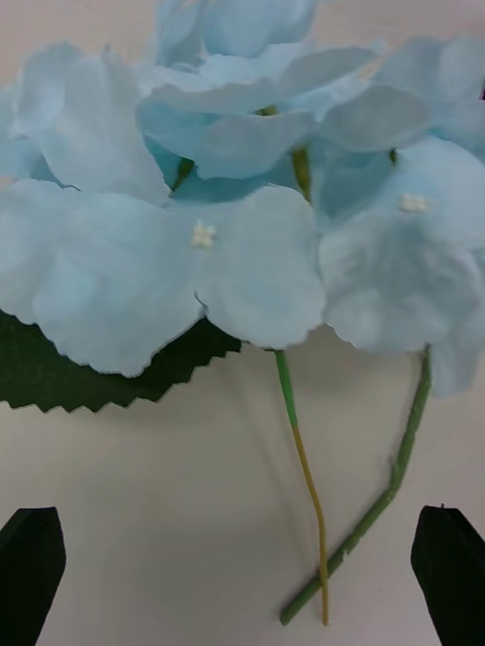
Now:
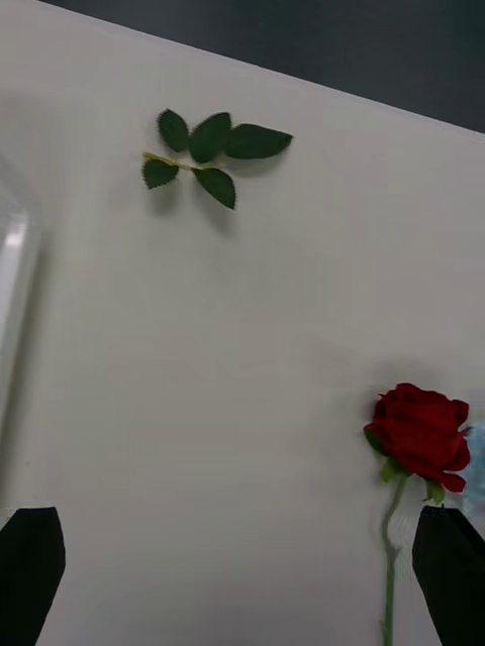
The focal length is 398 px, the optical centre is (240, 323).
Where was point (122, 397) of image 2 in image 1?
out of view
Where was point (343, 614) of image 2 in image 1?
[335, 441]
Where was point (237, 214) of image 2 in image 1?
out of view
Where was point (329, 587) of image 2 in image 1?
[321, 402]
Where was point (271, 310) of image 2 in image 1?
out of view
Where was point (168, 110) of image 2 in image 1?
out of view
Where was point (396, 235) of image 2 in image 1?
out of view
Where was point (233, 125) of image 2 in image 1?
out of view
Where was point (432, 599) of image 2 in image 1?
on the gripper
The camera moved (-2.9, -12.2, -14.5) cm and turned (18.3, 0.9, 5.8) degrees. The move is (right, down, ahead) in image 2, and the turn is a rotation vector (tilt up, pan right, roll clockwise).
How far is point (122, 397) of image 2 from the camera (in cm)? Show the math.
Match in image 1: out of view, so can't triangulate
Depth ≈ 30.7 cm
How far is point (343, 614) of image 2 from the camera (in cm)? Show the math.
Match in image 1: (335, 441)
Lens distortion: too large to triangulate
Depth ≈ 32.2 cm
